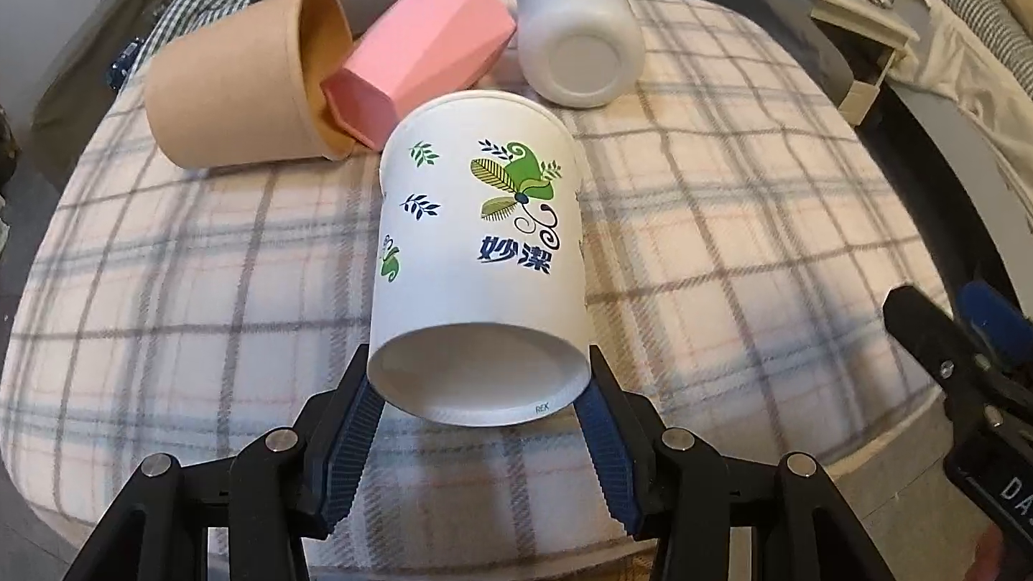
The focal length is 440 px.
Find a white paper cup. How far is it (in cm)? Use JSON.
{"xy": [479, 323], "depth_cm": 8.5}
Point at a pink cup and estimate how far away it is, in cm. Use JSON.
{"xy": [443, 34], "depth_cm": 19.3}
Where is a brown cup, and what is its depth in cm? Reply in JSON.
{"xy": [232, 93], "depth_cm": 15.6}
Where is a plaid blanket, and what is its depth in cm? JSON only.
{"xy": [188, 307], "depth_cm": 16.3}
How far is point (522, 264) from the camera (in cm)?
9.3
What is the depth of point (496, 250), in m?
0.09
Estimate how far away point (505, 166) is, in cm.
10.7
